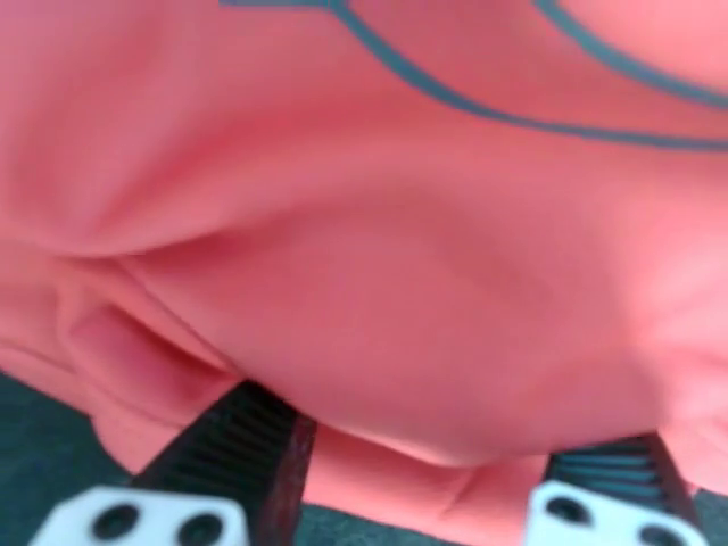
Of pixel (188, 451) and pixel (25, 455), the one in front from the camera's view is pixel (188, 451).
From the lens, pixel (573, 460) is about 0.09 m away.
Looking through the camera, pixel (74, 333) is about 0.12 m away.
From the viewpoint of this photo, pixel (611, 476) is 0.08 m away.
